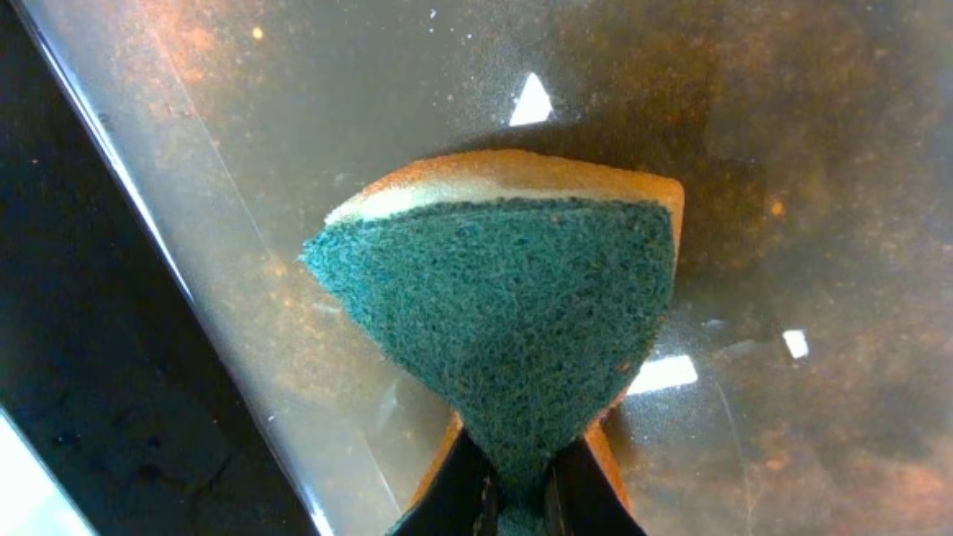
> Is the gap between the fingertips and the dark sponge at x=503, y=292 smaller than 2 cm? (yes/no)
no
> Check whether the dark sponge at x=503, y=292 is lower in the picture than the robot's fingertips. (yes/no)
no
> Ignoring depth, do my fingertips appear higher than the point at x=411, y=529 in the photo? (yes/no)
yes
